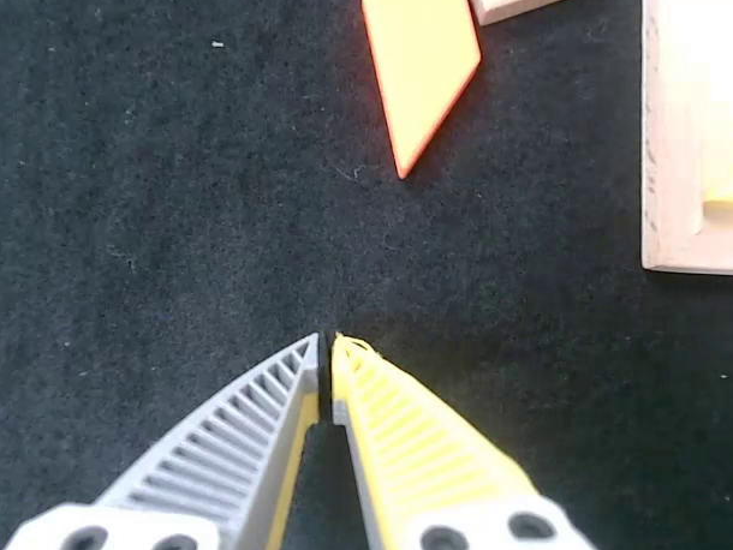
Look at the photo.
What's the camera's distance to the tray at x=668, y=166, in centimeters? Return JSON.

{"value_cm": 13.1}

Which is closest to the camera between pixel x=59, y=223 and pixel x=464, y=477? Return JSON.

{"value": "pixel x=464, y=477"}

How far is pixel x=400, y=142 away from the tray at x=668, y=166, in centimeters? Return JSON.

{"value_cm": 6.3}

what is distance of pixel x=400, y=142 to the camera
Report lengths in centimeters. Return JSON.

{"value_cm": 12.9}

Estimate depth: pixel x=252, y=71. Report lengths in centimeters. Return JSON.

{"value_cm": 13.9}

